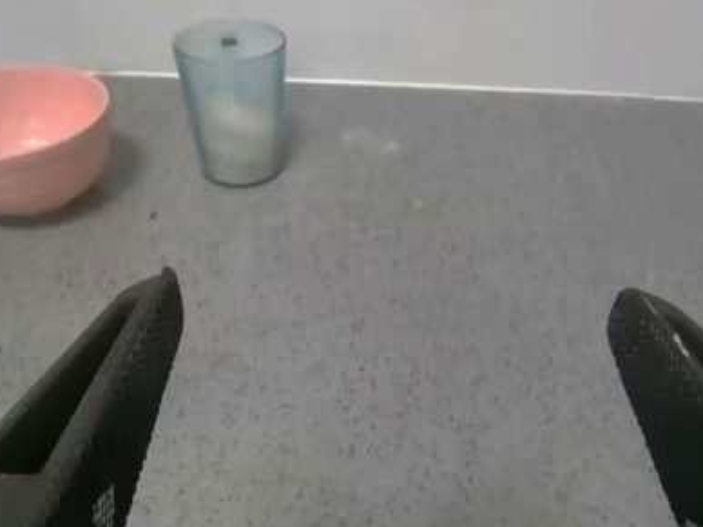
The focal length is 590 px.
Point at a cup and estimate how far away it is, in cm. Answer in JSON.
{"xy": [231, 104], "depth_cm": 43.6}
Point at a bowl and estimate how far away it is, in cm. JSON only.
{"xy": [0, 134], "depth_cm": 47.4}
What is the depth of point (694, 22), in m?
0.59
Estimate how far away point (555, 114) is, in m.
0.61
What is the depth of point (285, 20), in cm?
60.0
